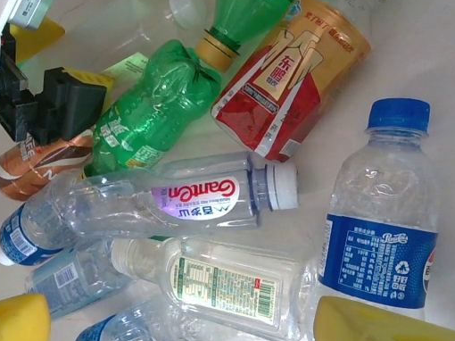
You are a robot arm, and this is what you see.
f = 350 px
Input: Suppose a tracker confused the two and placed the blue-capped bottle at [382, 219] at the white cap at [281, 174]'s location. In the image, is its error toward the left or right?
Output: left
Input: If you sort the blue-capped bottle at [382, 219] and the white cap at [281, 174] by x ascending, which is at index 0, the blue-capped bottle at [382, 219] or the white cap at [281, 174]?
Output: the white cap
